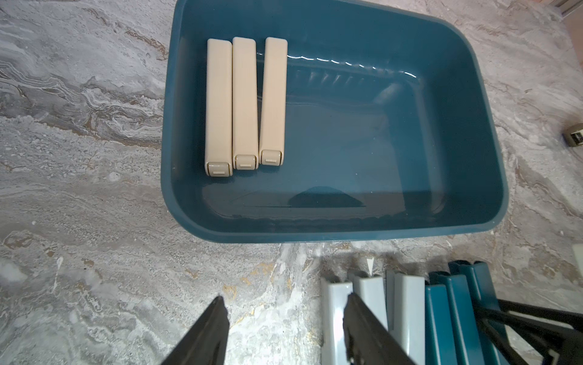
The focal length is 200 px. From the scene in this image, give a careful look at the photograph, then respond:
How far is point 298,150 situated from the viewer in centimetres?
25.3

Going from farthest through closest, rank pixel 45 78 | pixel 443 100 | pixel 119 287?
pixel 443 100
pixel 45 78
pixel 119 287

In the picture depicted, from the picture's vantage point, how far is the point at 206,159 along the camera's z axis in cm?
20.3

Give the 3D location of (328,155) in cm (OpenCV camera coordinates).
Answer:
(5.2, -3.6, 26.0)

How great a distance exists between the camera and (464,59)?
0.812 ft

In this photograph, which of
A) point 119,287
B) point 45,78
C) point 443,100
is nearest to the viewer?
point 119,287

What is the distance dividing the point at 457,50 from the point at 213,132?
30.6 centimetres

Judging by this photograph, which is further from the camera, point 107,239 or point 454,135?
point 454,135

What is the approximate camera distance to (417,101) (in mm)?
299

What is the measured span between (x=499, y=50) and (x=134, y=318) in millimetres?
660

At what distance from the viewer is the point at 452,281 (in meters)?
0.230

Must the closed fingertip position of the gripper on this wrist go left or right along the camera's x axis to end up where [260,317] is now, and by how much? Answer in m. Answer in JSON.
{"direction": "left", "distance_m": 0.028}

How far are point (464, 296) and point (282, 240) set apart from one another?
22.5cm

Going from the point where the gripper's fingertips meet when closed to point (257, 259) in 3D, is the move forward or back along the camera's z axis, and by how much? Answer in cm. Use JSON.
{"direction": "forward", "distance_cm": 12.9}

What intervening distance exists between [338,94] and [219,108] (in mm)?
160

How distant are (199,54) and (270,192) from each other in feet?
0.528

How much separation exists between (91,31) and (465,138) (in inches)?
18.18

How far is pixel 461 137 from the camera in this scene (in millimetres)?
254

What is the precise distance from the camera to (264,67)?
9.11 inches

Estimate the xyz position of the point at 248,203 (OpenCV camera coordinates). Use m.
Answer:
(-0.043, 0.019, 0.232)

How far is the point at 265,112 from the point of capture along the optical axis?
0.724 feet

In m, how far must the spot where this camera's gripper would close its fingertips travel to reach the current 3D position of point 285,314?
0.147

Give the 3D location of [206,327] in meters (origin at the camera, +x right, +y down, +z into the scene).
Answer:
(-0.029, 0.047, 0.073)

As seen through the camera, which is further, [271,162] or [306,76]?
[306,76]

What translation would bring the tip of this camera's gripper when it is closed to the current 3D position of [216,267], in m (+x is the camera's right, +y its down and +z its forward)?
(-0.074, 0.030, 0.120)

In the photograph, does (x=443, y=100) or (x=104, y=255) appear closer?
(x=104, y=255)

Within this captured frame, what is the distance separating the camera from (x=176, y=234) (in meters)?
0.214
